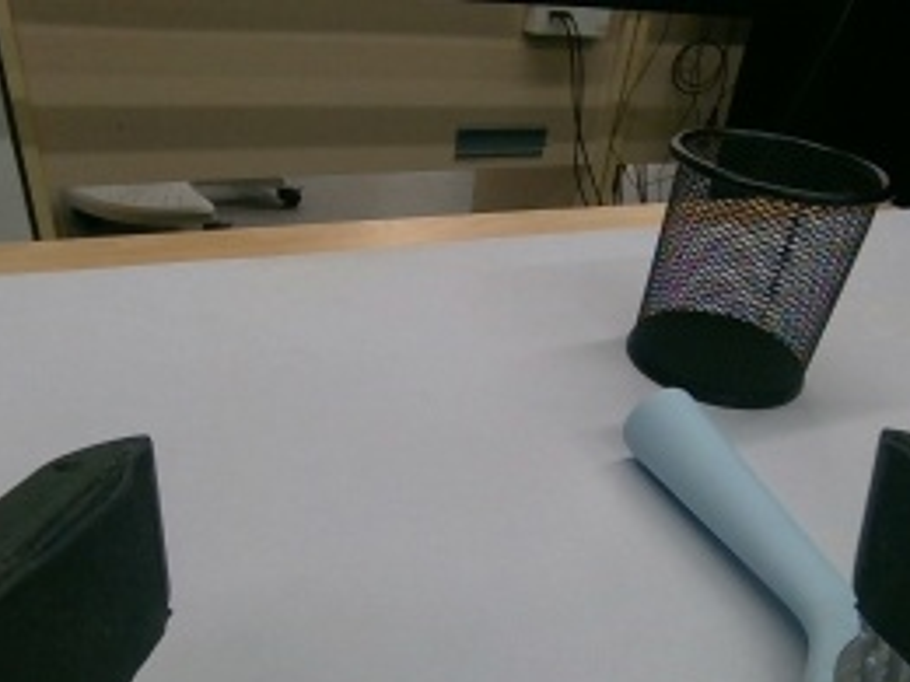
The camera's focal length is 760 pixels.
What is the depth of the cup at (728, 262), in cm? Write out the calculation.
Actual span ≈ 7.5 cm
Endpoints: (659, 241), (837, 296)
Span in pixels = √((837 − 659)² + (296 − 241)²) = 186 px
Depth = focal length × actual span / span in pixels = 760 × 7.5 / 186 = 30.6 cm
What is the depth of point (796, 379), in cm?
33.6
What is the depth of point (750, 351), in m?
0.321
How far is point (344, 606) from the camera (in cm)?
22.2
